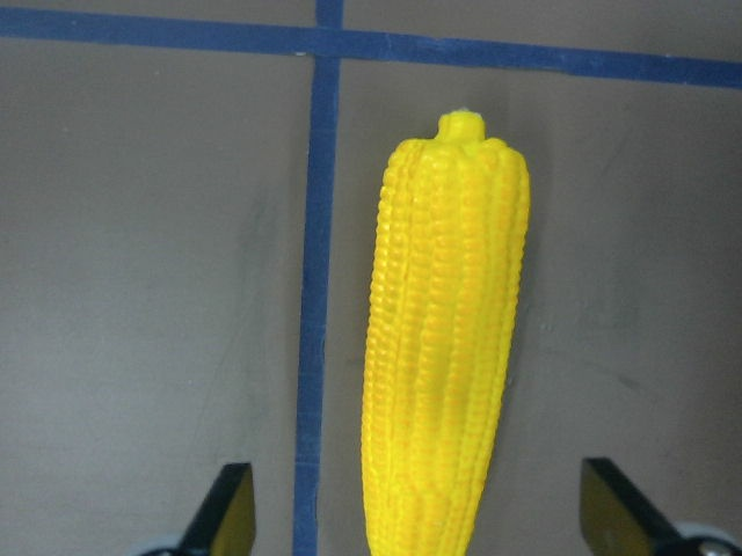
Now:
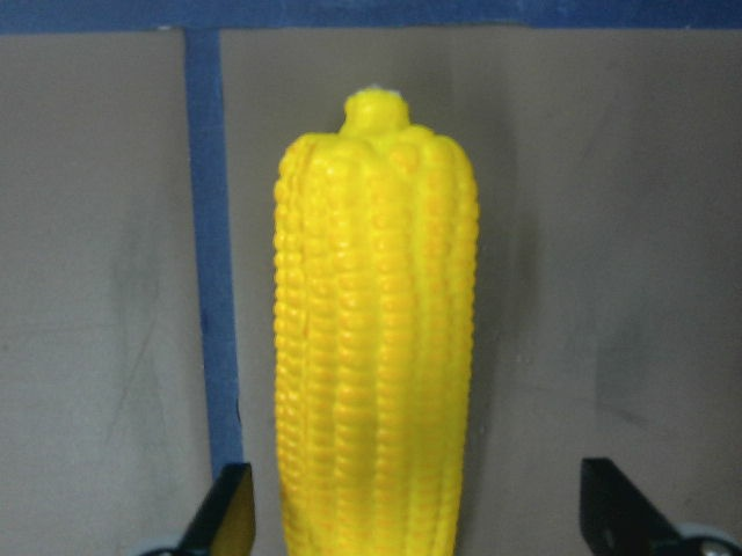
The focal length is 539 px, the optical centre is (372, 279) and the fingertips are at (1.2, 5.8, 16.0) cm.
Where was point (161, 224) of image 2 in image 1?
[281, 200]
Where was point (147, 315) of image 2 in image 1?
[262, 270]
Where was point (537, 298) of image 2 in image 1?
[560, 279]
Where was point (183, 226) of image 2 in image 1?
[298, 203]
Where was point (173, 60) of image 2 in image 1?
[304, 78]
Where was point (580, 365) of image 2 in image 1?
[589, 336]
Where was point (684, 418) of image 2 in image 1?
[667, 385]
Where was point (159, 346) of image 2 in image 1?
[268, 295]
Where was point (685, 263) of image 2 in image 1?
[674, 262]
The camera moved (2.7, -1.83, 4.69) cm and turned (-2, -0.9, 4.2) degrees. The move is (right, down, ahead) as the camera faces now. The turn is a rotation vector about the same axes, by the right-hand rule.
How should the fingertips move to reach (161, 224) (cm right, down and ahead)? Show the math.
In image 1: (281, 200)
Lens distortion: small
Corrected for the turn = (281, 200) rotated by (2, 0.9, -4.2) degrees = (283, 188)
Shift in x = 283 - 161 = 122 px
Pixels from centre = 283 - 372 = -89 px
Depth = (focal length * move right - pixels from centre * move ahead) / shift = (539 * 2.7 - (-89) * 4.69) / 122 = (1455.3 - (-417.41)) / 122 = 1872.71 / 122 = 15.4 cm
Right of the camera = (x - centre x) * depth / focal length = (161 - 372) * 15.4 / 539 = -6.0 cm
Down from the camera = (y - centre y) * depth / focal length = (224 - 279) * 15.4 / 539 = -1.6 cm
From the fingertips = (right, down, depth) - fingertips = (-6.0, -1.6, 15.4) - (1.2, 5.8, 16.0) = (-7.2, -7.4, -0.6) cm
Is that point where the fingertips would close? no
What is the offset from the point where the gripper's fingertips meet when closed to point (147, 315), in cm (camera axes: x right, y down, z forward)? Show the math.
In image 1: (262, 270)
Lens distortion: small
Corrected for the turn = (262, 270) rotated by (2, 0.9, -4.2) degrees = (270, 259)
Shift in x = 270 - 147 = 123 px
Pixels from centre = 270 - 372 = -102 px
Depth = (focal length * move right - pixels from centre * move ahead) / shift = (539 * 2.7 - (-102) * 4.69) / 123 = (1455.3 - (-478.38)) / 123 = 1933.68 / 123 = 15.7 cm
Right of the camera = (x - centre x) * depth / focal length = (147 - 372) * 15.7 / 539 = -6.6 cm
Down from the camera = (y - centre y) * depth / focal length = (315 - 279) * 15.7 / 539 = 1.0 cm
From the fingertips = (right, down, depth) - fingertips = (-6.6, 1.0, 15.7) - (1.2, 5.8, 16.0) = (-7.8, -4.8, -0.3) cm
Is that point where the fingertips would close? no
